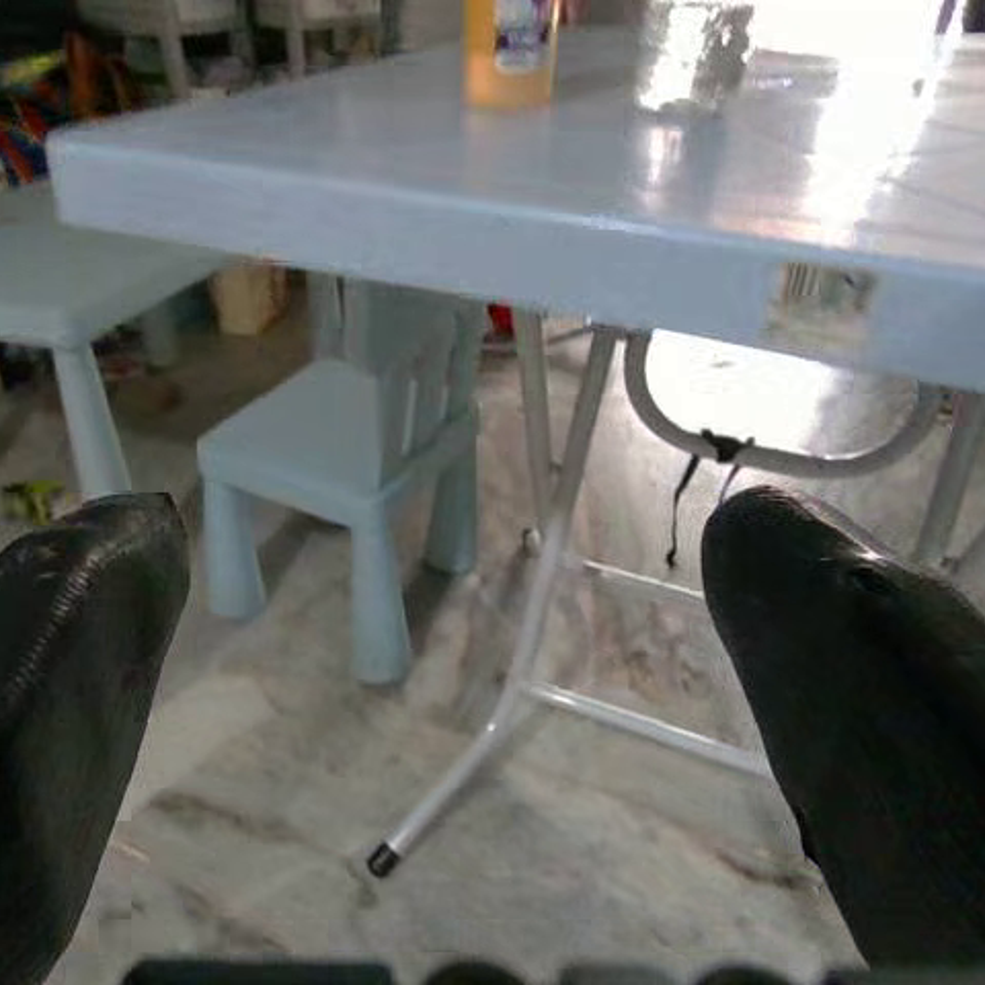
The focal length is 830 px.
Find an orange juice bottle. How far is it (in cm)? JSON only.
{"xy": [509, 35], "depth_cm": 46.5}
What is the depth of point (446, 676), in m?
1.08
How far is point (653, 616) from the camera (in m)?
1.16
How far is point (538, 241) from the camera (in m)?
0.32
